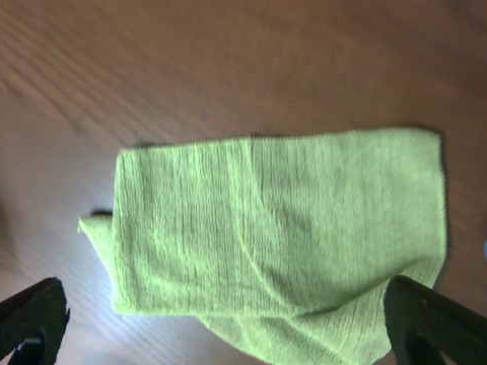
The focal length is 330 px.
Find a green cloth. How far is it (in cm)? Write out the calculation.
Location: (258, 237)
Endpoints: (104, 263), (445, 242)
Apparent size = √((445 − 104)² + (263 − 242)²) = 342 px
Actual size ≈ 31.1 cm
Depth = focal length × actual size / apparent size = 330 × 31.1 / 342 = 30.0 cm
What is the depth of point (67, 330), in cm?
36.6
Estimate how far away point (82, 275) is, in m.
0.351
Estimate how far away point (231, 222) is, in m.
0.302
